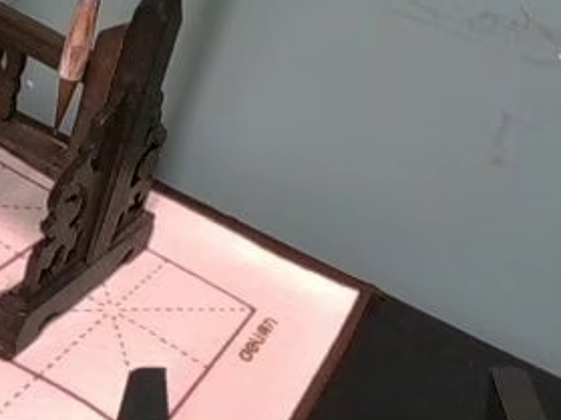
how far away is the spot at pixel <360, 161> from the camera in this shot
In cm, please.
Approximately 42.0 cm.
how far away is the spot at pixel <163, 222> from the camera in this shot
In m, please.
Approximately 0.418 m.
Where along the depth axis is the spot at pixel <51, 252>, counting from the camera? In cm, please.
Approximately 30.5 cm.
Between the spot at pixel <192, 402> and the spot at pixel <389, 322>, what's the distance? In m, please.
Approximately 0.125 m.
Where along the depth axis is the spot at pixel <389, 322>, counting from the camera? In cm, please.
Approximately 40.9 cm.
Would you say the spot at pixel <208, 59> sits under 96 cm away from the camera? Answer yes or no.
Yes.
